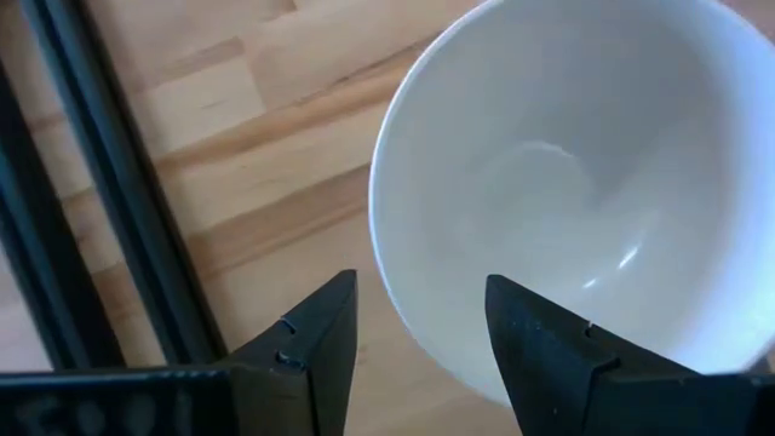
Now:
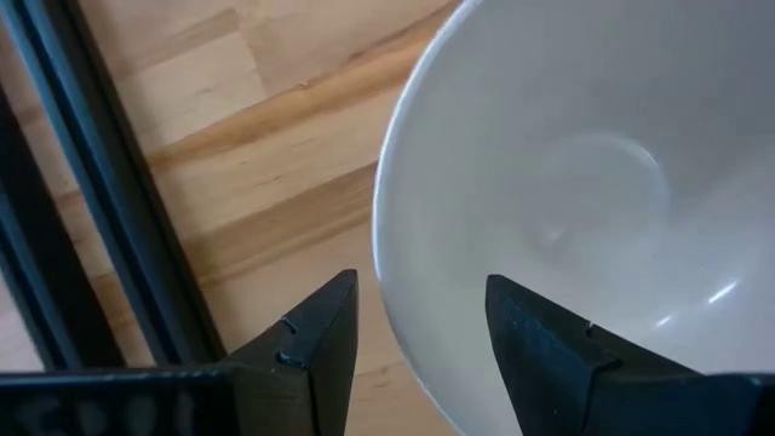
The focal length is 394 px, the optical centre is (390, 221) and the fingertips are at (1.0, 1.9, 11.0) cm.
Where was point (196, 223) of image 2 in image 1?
[198, 220]
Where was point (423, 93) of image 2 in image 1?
[405, 104]
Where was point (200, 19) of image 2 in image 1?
[208, 46]
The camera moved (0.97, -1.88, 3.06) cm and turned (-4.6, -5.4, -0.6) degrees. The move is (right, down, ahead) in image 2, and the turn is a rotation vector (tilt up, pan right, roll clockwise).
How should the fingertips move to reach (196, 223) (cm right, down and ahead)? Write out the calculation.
Match in image 1: (198, 220)
Lens distortion: small
Corrected for the turn = (198, 220) rotated by (4.6, 5.4, 0.6) degrees = (242, 187)
Parallax in x = 242 - 196 = 46 px
Pixels from centre = 242 - 390 = -148 px
Depth = (focal length · move right - pixels from centre · move ahead) / parallax = (394 · 0.97 - (-148) · 3.06) / 46 = (382.18 - (-452.88)) / 46 = 835.06 / 46 = 18.2 cm
Right of the camera = (x - centre x) · depth / focal length = (196 - 390) · 18.2 / 394 = -9.0 cm
Down from the camera = (y - centre y) · depth / focal length = (223 - 221) · 18.2 / 394 = 0.1 cm
From the fingertips = (right, down, depth) - fingertips = (-9.0, 0.1, 18.2) - (1.0, 1.9, 11.0) = (-10.0, -1.8, 7.2) cm
Between the fingers? no
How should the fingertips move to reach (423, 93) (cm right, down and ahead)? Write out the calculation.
Match in image 1: (405, 104)
Lens distortion: small
Corrected for the turn = (405, 104) rotated by (4.6, 5.4, 0.6) degrees = (445, 68)
Parallax in y = 68 - 93 = -25 px
Pixels from centre = 68 - 221 = -153 px
Depth = (focal length · move down - pixels from centre · move ahead) / parallax = (394 · (-1.88) - (-153) · 3.06) / (-25) = (-740.72 - (-468.18)) / (-25) = -272.54 / (-25) = 10.9 cm
Right of the camera = (x - centre x) · depth / focal length = (423 - 390) · 10.9 / 394 = 0.9 cm
Down from the camera = (y - centre y) · depth / focal length = (93 - 221) · 10.9 / 394 = -3.5 cm
From the fingertips = (right, down, depth) - fingertips = (0.9, -3.5, 10.9) - (1.0, 1.9, 11.0) = (-0.1, -5.4, -0.1) cm
Between the fingers? no
